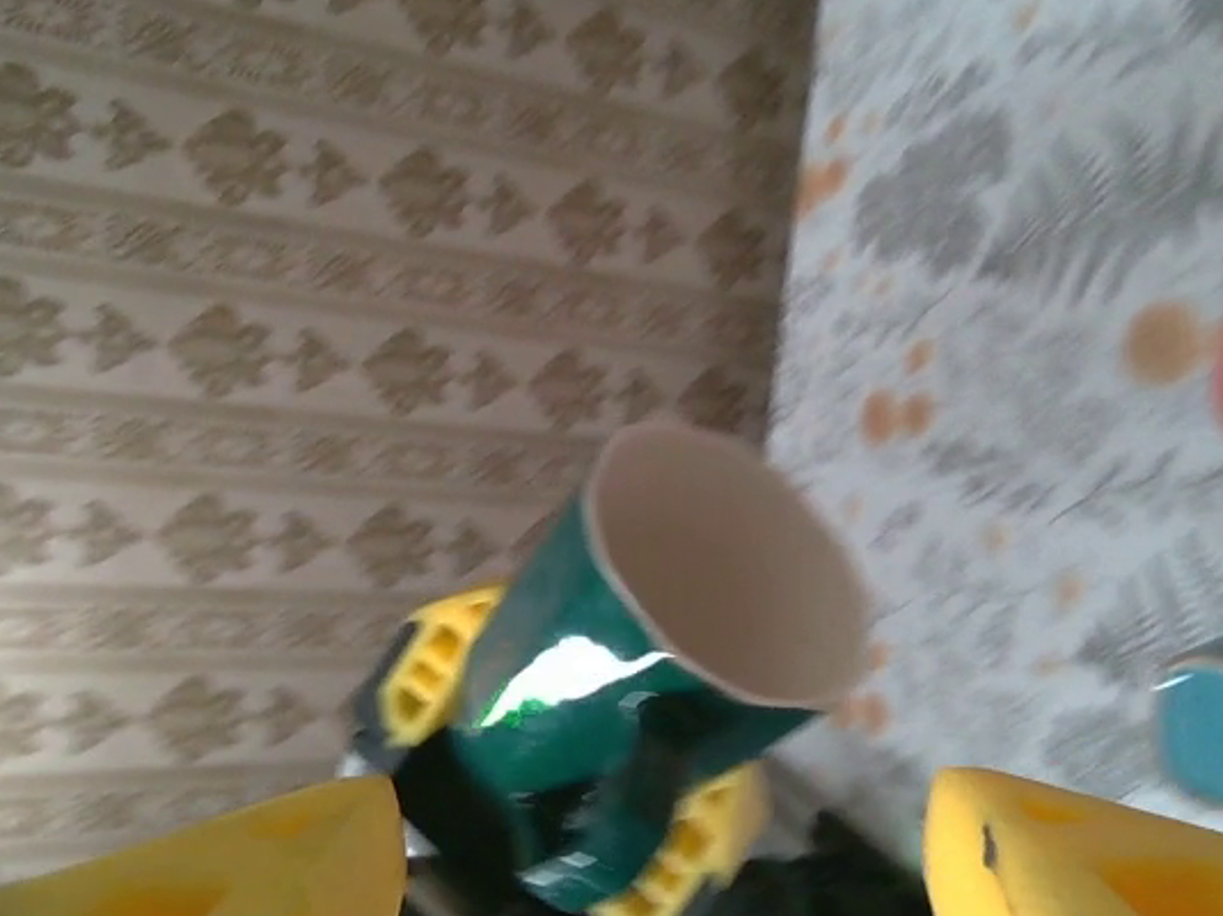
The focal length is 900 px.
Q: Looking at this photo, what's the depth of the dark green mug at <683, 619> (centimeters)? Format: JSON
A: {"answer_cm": 25.1}
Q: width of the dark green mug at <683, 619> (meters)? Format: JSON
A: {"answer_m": 0.070}
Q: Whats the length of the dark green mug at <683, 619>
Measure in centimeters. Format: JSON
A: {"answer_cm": 12.0}
